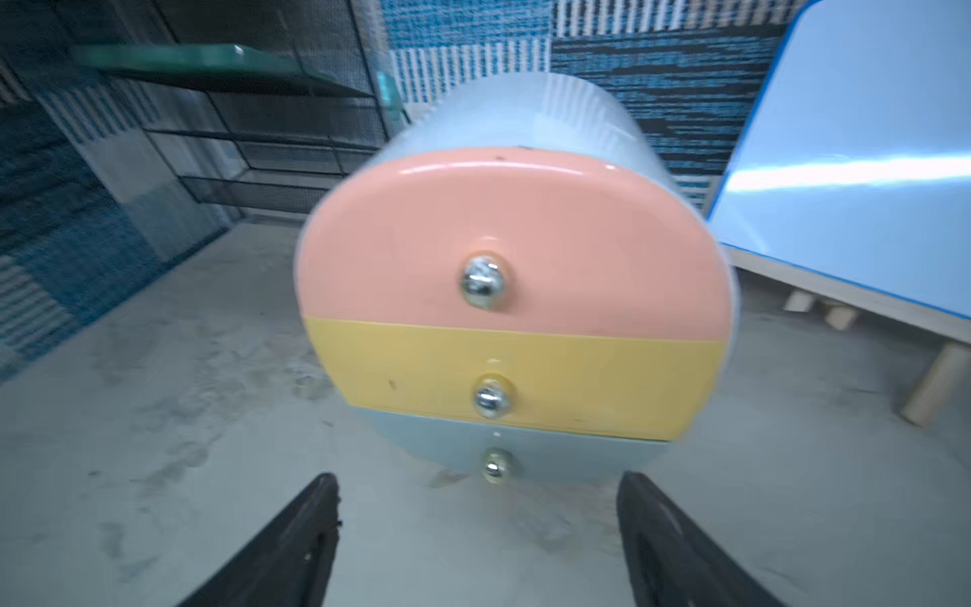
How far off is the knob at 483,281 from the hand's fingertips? 6.5 centimeters.
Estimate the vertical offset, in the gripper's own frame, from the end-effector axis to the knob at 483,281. 3.8 centimeters up.
